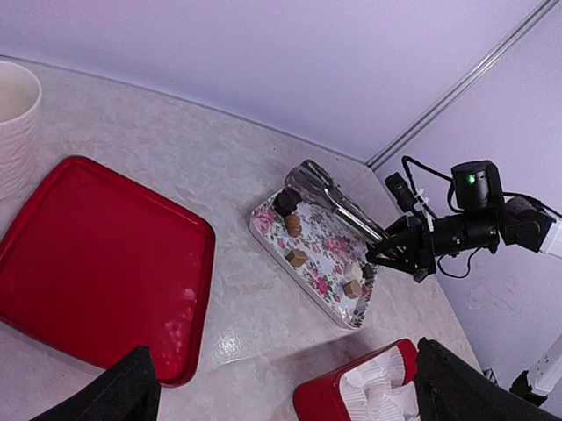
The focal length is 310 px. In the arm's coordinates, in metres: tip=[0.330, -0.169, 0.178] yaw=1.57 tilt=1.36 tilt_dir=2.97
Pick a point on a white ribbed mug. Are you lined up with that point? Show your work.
White ribbed mug: pixel (24, 124)
Going straight down, the gripper lands at: (146, 415)
Error right in the image ≈ -0.176 m
Error up in the image ≈ 0.136 m
Image right, in the arm's axes = (cos(yaw), sin(yaw)) = (cos(1.57), sin(1.57)) = (0.001, 1.000)
Image up, in the arm's axes = (-sin(yaw), cos(yaw)) = (-1.000, 0.001)
Move = error right × image right + error up × image up = -0.176 × (0.001, 1.000) + 0.136 × (-1.000, 0.001) = (-0.136, -0.176) m
Target = tip + move = (0.330, -0.169) + (-0.136, -0.176) = (0.194, -0.345) m
Length of the move = √((-0.136)² + (-0.176)²) = 0.222 m
Lined up (within 0.02 m)? 0.222 ≥ 0.02, so no
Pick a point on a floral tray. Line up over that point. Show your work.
Floral tray: pixel (330, 245)
Going straight down, the gripper lands at: (146, 415)
Error right in the image ≈ 0.224 m
Error up in the image ≈ 0.294 m
Image right, in the arm's axes = (cos(yaw), sin(yaw)) = (cos(1.57), sin(1.57)) = (0.001, 1.000)
Image up, in the arm's axes = (-sin(yaw), cos(yaw)) = (-1.000, 0.001)
Move = error right × image right + error up × image up = 0.224 × (0.001, 1.000) + 0.294 × (-1.000, 0.001) = (-0.294, 0.224) m
Target = tip + move = (0.330, -0.169) + (-0.294, 0.224) = (0.036, 0.055) m
Length of the move = √((-0.294)² + 0.224²) = 0.370 m
Lined up to begin with (within 0.02 m)? 0.370 ≥ 0.02, so no
